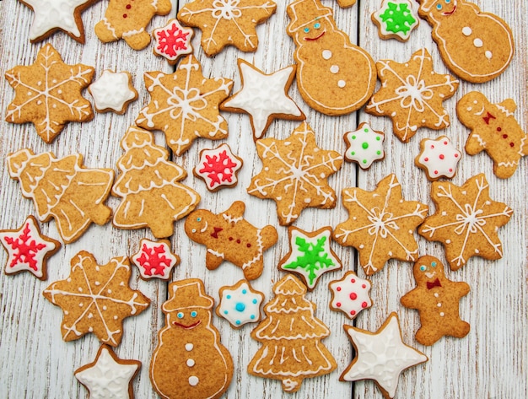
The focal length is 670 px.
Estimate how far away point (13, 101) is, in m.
0.606
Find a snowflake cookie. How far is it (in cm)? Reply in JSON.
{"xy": [96, 299], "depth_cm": 57.6}
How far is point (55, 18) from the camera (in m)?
0.614
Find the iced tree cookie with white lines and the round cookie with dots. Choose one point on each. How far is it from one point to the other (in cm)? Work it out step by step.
Iced tree cookie with white lines: pixel (150, 186), depth ≈ 58.5 cm
Round cookie with dots: pixel (239, 304), depth ≈ 56.8 cm
Offset across the image ≈ 12.6 cm
Depth offset = 58.5 - 56.8 = 1.7 cm
Total distance = √(offset across the image² + depth offset²) = √(12.6² + 1.7²) = 12.7 cm
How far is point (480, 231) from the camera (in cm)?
59.1
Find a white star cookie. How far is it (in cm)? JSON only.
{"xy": [264, 97], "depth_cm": 59.2}
